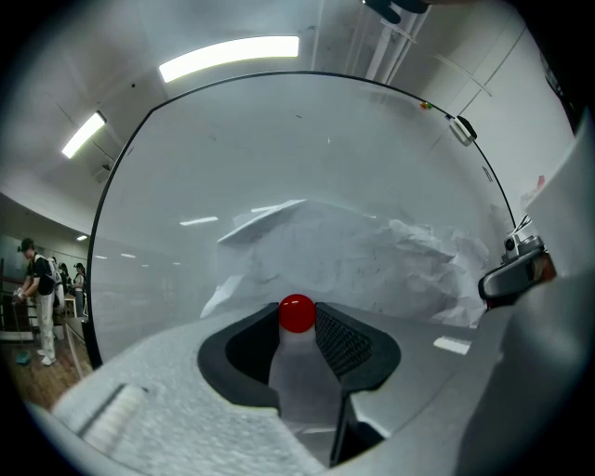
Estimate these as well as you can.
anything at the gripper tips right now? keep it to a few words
a round red object between the jaws
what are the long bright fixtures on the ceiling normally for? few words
lighting the room
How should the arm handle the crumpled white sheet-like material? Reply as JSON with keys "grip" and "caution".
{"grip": "light pinch on a loose edge", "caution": "move slowly, it may tear or crease further"}
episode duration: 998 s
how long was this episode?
The episode lasted 998 s.
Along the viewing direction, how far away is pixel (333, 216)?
About 126 millimeters from the camera.
